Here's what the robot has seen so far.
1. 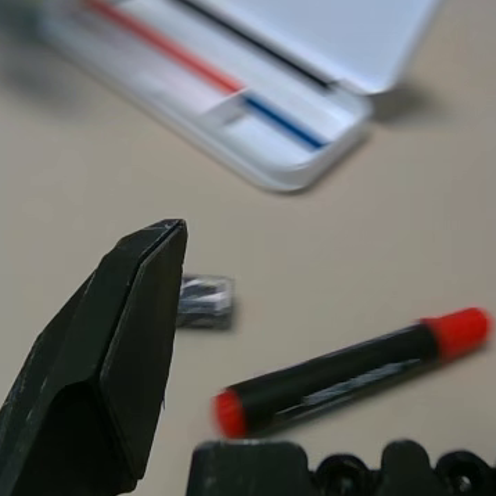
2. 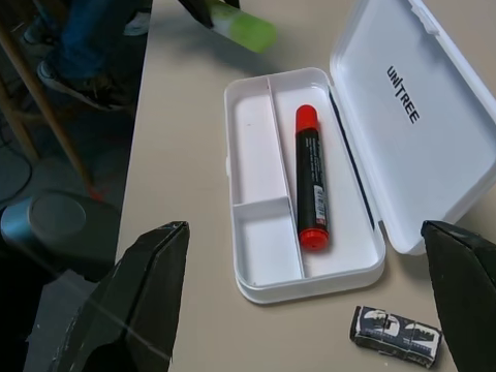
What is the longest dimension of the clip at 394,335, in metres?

0.039 meters

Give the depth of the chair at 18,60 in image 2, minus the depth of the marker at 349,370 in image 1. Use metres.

0.860 meters

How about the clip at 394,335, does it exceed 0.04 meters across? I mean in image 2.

no

